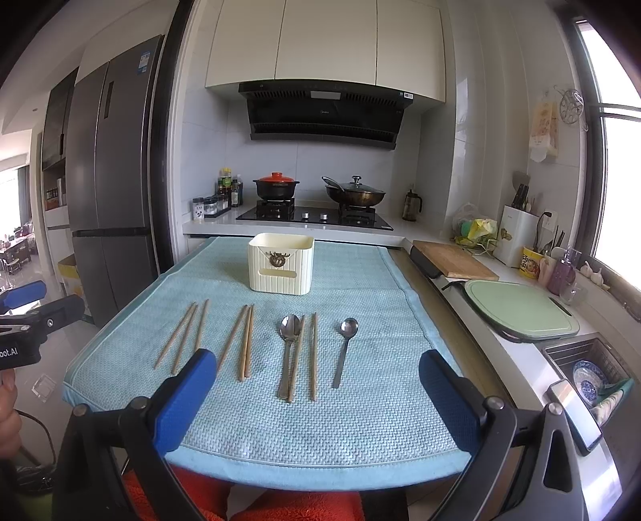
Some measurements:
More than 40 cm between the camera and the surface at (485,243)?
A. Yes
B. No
A.
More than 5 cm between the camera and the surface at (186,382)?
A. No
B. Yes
B.
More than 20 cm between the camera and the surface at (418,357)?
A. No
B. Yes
B.
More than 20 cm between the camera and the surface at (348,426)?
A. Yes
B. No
A.
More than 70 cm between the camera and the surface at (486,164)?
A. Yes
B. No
A.
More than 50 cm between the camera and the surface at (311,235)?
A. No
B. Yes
B.
